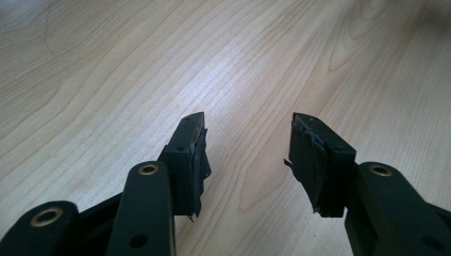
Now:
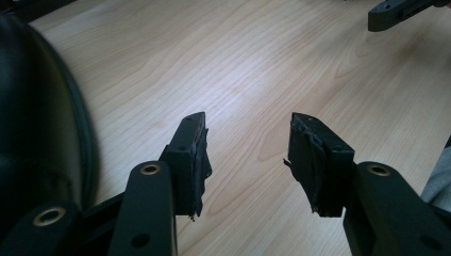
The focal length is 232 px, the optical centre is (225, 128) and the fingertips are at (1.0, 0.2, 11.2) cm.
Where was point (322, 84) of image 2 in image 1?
[314, 83]
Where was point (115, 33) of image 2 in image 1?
[5, 52]
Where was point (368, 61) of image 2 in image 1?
[366, 43]
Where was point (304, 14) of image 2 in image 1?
out of view
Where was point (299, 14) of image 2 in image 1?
out of view
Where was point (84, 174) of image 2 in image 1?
out of view
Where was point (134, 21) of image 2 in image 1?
[35, 31]
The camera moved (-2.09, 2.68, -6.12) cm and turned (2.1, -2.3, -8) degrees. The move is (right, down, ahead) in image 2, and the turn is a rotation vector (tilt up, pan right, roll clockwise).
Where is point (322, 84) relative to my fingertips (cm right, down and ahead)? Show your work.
Match in image 1: (314, 83)
Lens distortion: small
Corrected for the turn = (314, 83) rotated by (-2.1, 2.3, 8) degrees = (329, 105)
Parallax in y = 105 - 84 = 21 px
Pixels from centre = 105 - 128 = -23 px
Depth = (focal length · move down - pixels from centre · move ahead) / parallax = (232 · 2.68 - (-23) · (-6.12)) / 21 = (621.76 - 140.76) / 21 = 481 / 21 = 22.9 cm
Right of the camera = (x - centre x) · depth / focal length = (322 - 225) · 22.9 / 232 = 9.6 cm
Down from the camera = (y - centre y) · depth / focal length = (84 - 128) · 22.9 / 232 = -4.3 cm
From the fingertips = (right, down, depth) - fingertips = (9.6, -4.3, 22.9) - (1.0, 0.2, 11.2) = (8.6, -4.5, 11.7) cm
Between the fingers? no
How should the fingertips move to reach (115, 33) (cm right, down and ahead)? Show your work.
Match in image 1: (5, 52)
Lens distortion: small
Corrected for the turn = (5, 52) rotated by (-2.1, 2.3, 8) degrees = (36, 36)
Parallax in x = 36 - 115 = -79 px
Pixels from centre = 36 - 225 = -189 px
Depth = (focal length · move right - pixels from centre · move ahead) / parallax = (232 · (-2.09) - (-189) · (-6.12)) / (-79) = (-484.88 - 1156.68) / (-79) = -1641.56 / (-79) = 20.8 cm
Right of the camera = (x - centre x) · depth / focal length = (115 - 225) · 20.8 / 232 = -9.9 cm
Down from the camera = (y - centre y) · depth / focal length = (33 - 128) · 20.8 / 232 = -8.5 cm
From the fingertips = (right, down, depth) - fingertips = (-9.9, -8.5, 20.8) - (1.0, 0.2, 11.2) = (-10.9, -8.7, 9.6) cm
Between the fingers? no
